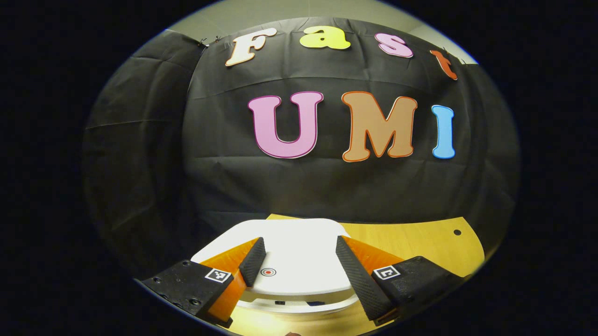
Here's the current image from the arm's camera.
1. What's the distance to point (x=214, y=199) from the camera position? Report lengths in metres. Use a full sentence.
The distance between the lens and point (x=214, y=199) is 0.740 m.
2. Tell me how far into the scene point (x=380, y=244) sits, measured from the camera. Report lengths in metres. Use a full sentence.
The distance between the lens and point (x=380, y=244) is 0.420 m.
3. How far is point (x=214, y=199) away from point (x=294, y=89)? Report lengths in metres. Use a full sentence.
Point (x=214, y=199) and point (x=294, y=89) sit about 0.769 m from each other.
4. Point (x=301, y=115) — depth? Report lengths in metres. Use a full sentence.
The scene depth at point (x=301, y=115) is 0.556 m.
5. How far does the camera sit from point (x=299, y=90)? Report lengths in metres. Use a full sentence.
In this image, the depth of point (x=299, y=90) is roughly 0.522 m.
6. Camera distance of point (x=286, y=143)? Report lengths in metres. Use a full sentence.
Seen from the camera, point (x=286, y=143) lies at a depth of 0.612 m.
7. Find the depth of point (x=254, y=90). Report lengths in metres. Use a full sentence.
The distance between the lens and point (x=254, y=90) is 0.554 m.
